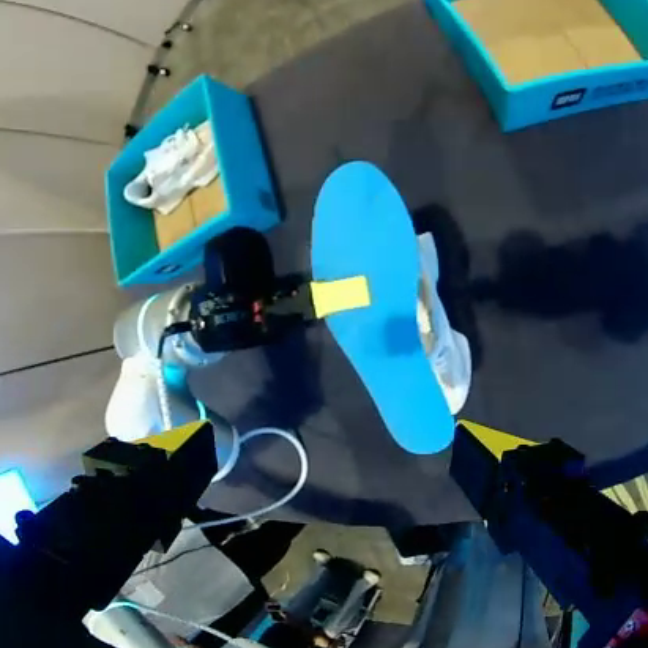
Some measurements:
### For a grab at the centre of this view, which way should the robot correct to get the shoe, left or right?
Right.

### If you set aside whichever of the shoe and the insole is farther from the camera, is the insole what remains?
Yes.

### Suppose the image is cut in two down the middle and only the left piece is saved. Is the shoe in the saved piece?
No.

